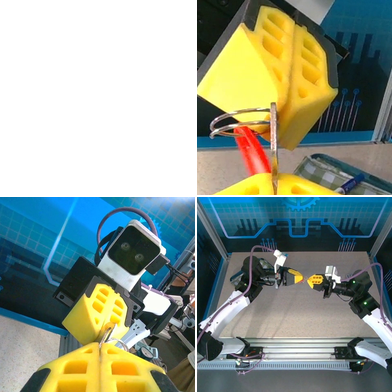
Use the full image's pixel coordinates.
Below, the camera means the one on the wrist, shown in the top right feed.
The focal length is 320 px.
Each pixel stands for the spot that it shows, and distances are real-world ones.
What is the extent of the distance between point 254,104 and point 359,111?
88.2cm

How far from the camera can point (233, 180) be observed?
0.70 m

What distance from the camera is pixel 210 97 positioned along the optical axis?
120 mm

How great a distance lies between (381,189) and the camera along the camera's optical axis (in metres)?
0.74

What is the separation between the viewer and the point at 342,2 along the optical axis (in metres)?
0.78

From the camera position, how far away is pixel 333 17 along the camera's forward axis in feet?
2.61

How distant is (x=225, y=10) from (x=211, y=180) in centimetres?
58.7

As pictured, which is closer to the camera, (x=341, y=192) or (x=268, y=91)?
(x=268, y=91)

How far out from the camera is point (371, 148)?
35.90 inches

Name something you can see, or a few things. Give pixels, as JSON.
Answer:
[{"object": "red tag", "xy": [249, 152]}, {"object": "thin silver key", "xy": [273, 142]}]

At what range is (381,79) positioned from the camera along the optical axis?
93.6 centimetres

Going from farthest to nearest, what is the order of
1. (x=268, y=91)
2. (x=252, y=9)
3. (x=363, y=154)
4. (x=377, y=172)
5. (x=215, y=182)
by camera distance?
(x=363, y=154) > (x=377, y=172) > (x=215, y=182) > (x=252, y=9) > (x=268, y=91)

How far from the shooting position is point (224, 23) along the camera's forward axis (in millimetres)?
170

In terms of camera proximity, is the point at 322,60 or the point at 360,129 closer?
the point at 322,60

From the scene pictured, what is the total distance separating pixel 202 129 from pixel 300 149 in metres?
0.26

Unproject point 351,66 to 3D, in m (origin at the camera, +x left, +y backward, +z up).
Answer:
(-0.155, -0.883, 0.086)

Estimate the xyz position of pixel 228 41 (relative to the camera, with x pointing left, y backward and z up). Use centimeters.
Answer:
(2.8, -13.1, 2.4)

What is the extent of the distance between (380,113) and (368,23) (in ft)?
0.97
